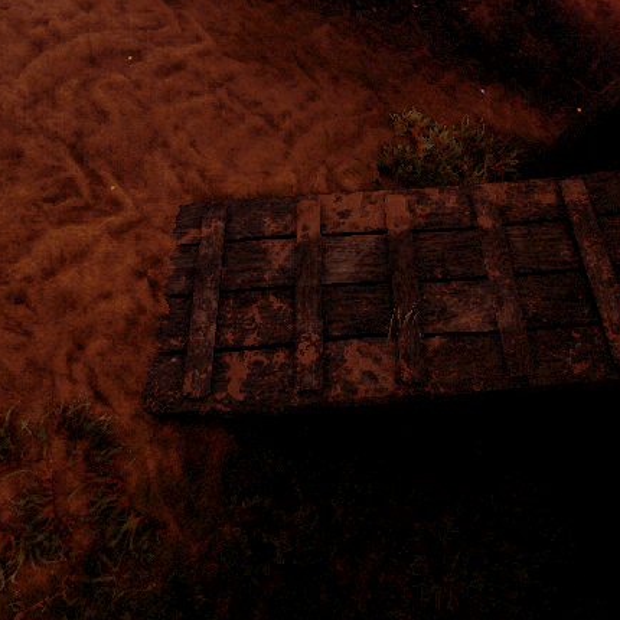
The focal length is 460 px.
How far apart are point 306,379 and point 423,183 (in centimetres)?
158

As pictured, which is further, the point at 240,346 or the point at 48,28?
the point at 48,28

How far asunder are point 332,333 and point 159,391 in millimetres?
764

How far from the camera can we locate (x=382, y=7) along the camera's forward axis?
12.4 feet

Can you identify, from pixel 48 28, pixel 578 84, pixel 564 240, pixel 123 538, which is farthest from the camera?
pixel 578 84

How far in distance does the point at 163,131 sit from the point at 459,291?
184 cm

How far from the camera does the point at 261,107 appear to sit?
291 cm

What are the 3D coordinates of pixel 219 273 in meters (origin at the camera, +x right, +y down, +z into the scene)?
(-0.41, -0.18, 2.22)

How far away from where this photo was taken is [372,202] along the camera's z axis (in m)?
2.29

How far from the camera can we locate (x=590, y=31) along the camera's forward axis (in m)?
4.77

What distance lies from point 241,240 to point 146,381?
30.7 inches

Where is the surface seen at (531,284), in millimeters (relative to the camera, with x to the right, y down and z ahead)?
(998, -115, 1964)

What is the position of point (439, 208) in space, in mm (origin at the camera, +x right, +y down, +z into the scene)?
(645, -506, 2211)

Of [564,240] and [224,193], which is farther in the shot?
[224,193]

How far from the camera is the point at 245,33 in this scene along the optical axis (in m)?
3.15

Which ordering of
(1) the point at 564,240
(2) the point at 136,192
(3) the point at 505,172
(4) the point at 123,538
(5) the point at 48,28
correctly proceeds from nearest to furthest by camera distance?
(4) the point at 123,538 → (1) the point at 564,240 → (2) the point at 136,192 → (5) the point at 48,28 → (3) the point at 505,172

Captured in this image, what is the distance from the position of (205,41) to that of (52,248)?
5.64 ft

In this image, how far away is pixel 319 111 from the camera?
3044 millimetres

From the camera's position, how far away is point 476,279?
2.04 meters

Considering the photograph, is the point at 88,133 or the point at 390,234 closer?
the point at 390,234

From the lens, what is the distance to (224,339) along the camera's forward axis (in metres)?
2.10

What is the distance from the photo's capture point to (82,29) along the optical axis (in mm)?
2805

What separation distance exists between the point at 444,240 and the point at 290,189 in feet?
3.29
